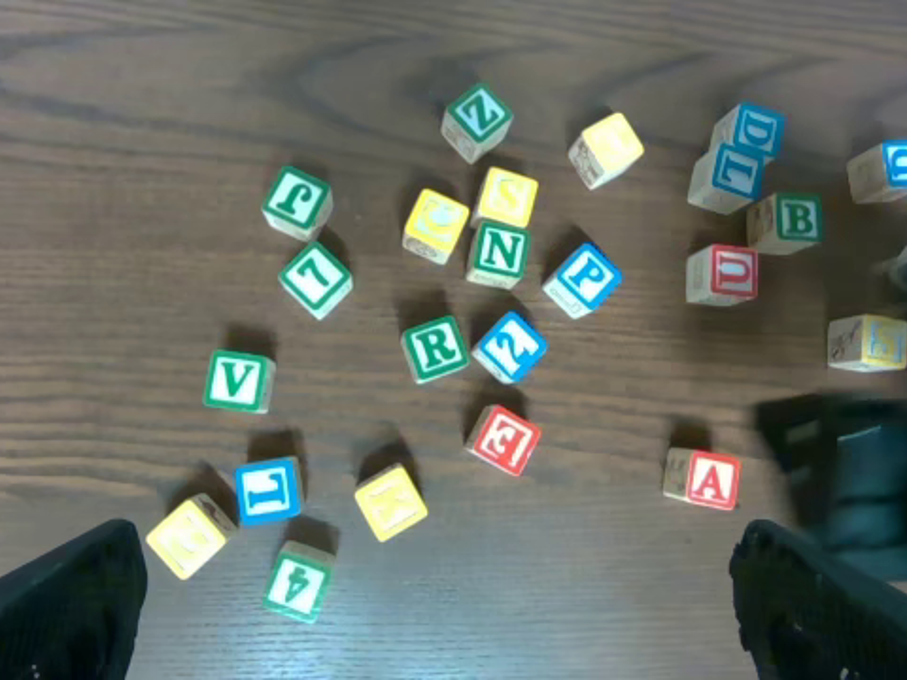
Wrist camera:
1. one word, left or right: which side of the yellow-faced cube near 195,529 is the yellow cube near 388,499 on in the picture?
right
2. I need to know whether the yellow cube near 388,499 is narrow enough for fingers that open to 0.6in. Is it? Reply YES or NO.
NO
